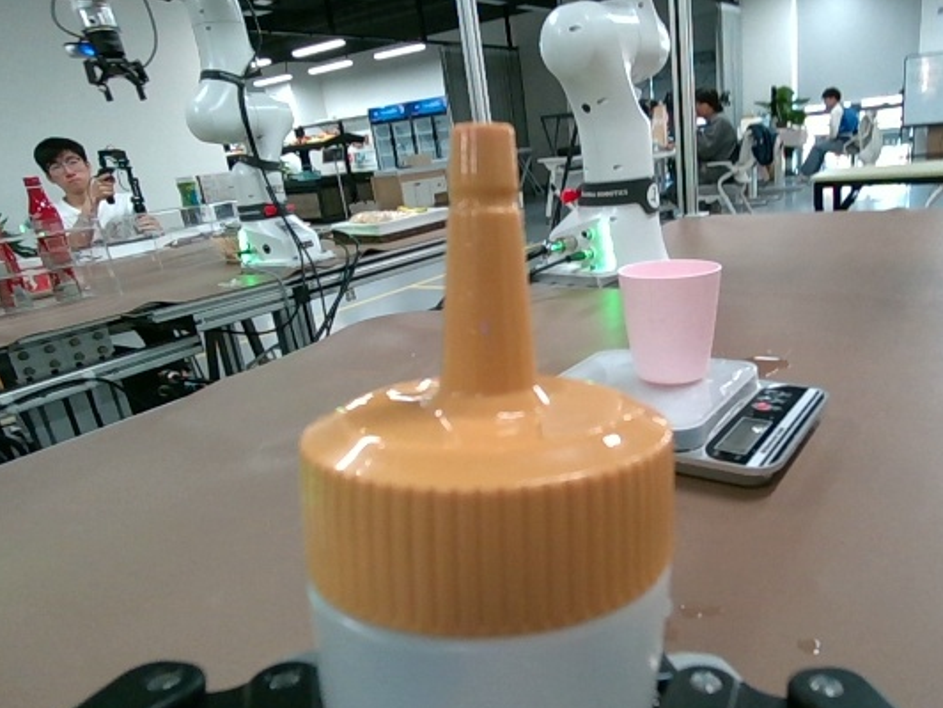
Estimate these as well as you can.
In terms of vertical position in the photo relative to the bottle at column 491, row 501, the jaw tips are further down.
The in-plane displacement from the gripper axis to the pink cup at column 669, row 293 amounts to 87 mm right and 74 mm up.
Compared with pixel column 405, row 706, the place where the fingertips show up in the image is higher.
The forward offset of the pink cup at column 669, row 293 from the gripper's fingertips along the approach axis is 326 mm.
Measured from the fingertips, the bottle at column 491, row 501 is 94 mm away.
